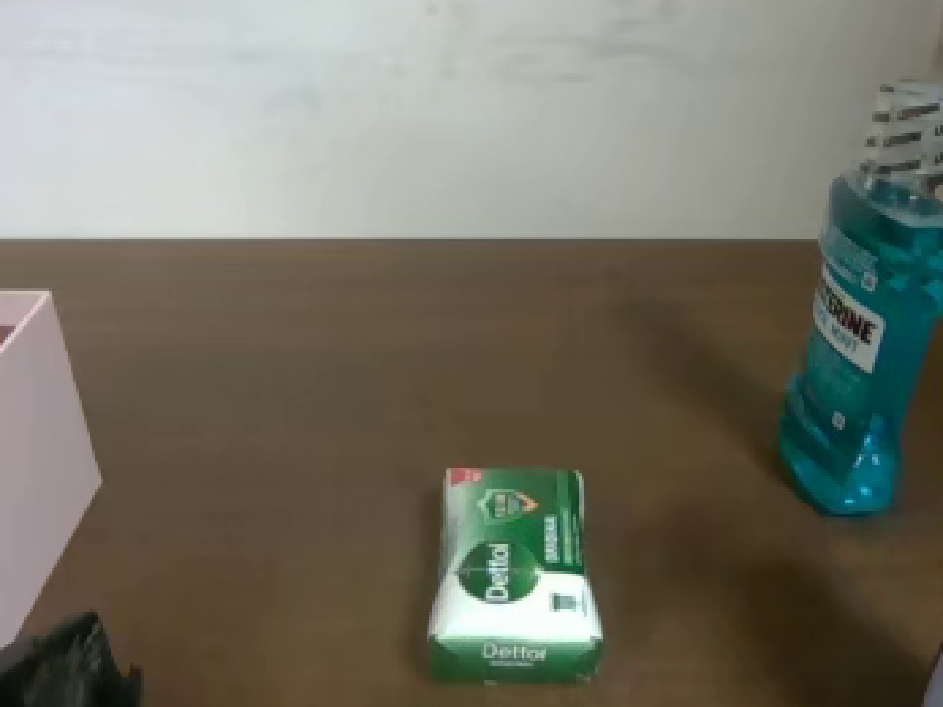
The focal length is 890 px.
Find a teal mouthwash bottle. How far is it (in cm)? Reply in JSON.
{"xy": [892, 240], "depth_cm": 32.8}
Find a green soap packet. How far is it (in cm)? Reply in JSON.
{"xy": [512, 634], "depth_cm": 28.4}
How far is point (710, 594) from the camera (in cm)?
33.8
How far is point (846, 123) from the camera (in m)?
0.61
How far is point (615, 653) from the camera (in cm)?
31.0
